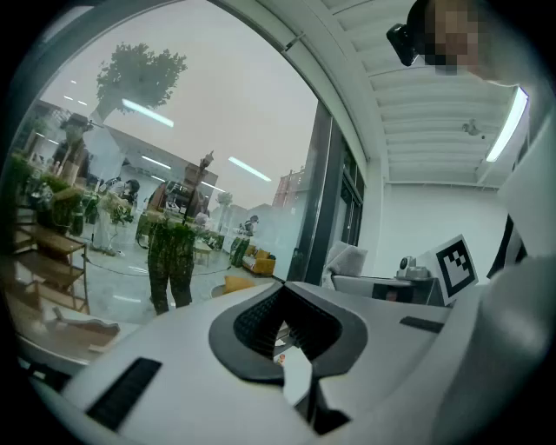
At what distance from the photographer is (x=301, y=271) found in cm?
90.0

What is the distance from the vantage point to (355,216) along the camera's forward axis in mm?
1541

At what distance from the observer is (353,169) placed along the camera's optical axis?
4.268ft

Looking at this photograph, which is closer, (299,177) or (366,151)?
(299,177)

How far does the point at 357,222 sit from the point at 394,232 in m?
1.23

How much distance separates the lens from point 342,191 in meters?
1.19

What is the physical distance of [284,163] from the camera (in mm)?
976

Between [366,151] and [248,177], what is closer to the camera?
[248,177]

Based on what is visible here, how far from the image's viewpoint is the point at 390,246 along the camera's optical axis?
6.526ft

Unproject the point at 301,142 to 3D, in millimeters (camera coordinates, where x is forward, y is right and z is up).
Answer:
(1073, 202, 703)

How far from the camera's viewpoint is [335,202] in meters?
0.90

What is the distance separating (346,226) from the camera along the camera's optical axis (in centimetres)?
137.0

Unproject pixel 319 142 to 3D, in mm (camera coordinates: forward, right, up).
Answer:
(1139, 387, 759)

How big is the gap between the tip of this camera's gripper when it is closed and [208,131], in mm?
879

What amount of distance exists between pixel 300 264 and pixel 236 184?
70.1 centimetres

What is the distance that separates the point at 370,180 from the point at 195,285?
7.208 feet

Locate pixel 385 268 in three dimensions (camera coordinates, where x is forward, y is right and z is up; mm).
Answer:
(1967, 1961, -894)

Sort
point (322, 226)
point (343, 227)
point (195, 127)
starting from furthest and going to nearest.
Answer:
point (343, 227) > point (322, 226) > point (195, 127)

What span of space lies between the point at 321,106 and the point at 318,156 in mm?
642

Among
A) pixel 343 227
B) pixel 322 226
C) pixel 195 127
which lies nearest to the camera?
pixel 195 127

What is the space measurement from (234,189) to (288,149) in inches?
22.59

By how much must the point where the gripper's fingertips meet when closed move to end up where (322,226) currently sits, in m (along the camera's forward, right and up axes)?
(0.800, 0.301, 0.014)

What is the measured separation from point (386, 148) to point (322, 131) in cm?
115.7

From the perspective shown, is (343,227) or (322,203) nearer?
(322,203)

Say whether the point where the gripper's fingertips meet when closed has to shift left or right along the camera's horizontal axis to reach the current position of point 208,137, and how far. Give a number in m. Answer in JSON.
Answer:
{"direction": "left", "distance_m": 0.418}

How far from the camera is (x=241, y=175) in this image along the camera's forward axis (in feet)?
2.59
